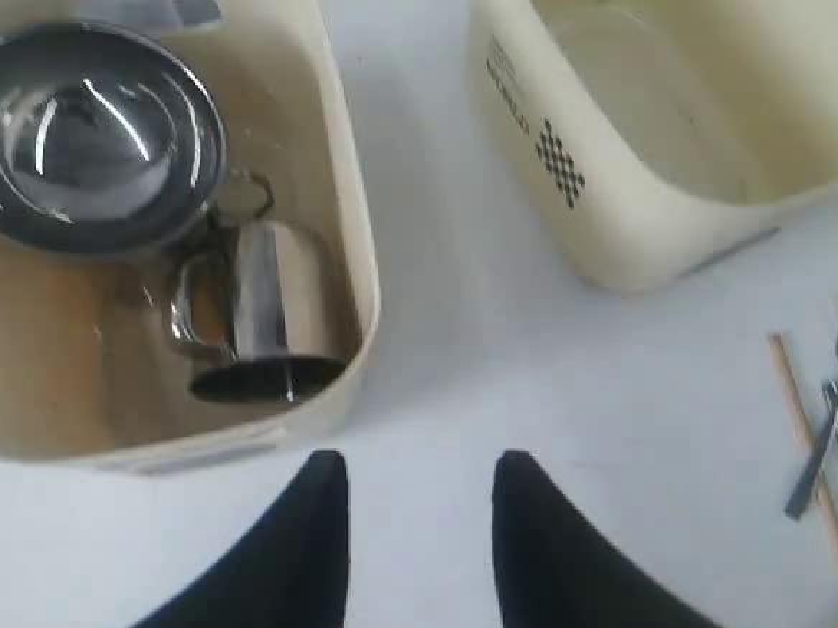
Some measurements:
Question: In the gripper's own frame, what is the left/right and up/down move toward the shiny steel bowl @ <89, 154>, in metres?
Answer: left 0.145 metres / up 0.027 metres

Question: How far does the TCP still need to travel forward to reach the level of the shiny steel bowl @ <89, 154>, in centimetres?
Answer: 22.1 centimetres

